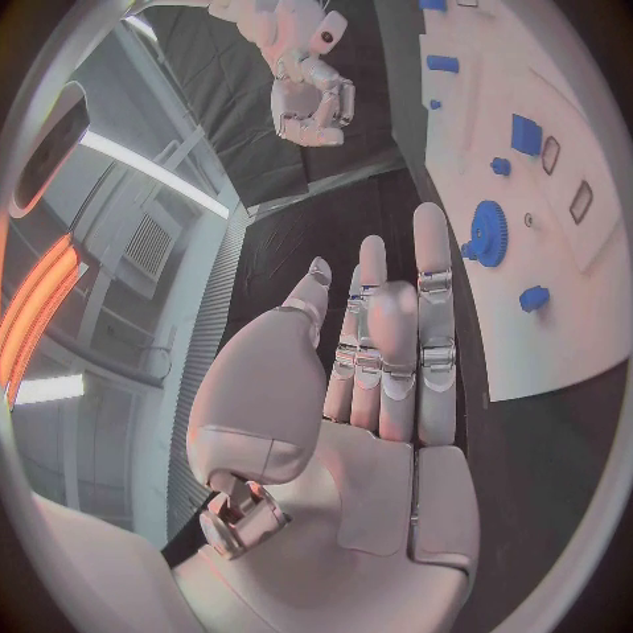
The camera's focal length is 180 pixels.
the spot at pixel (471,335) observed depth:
0.208 metres
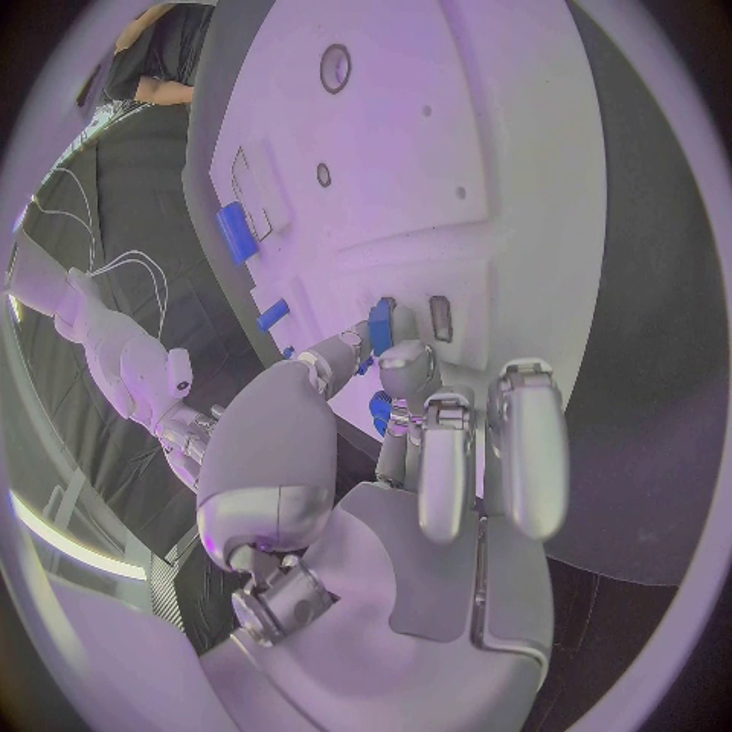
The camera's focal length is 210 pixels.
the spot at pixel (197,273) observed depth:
0.725 metres
